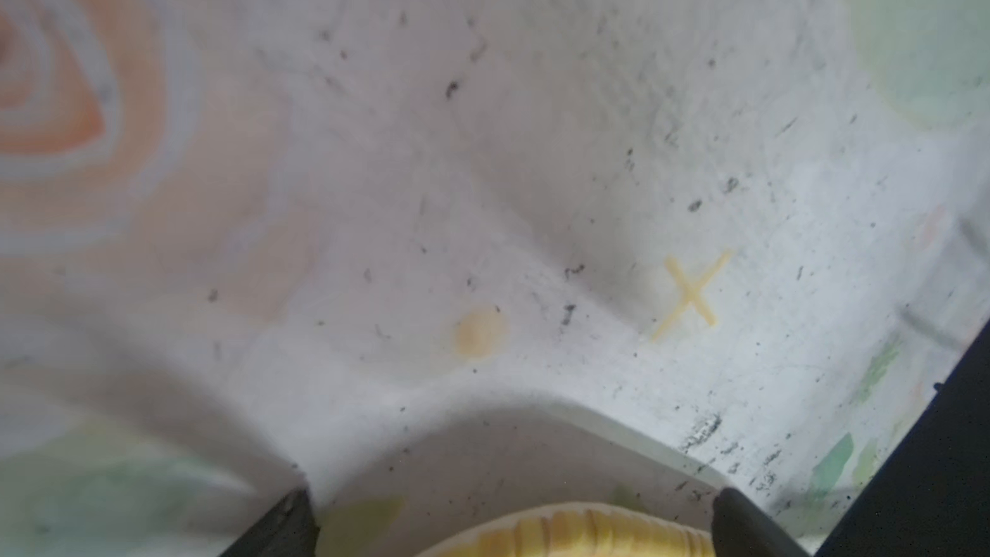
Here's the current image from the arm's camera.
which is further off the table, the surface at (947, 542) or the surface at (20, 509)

surface at (947, 542)

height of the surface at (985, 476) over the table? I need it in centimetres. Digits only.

5

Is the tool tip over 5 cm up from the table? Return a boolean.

False.

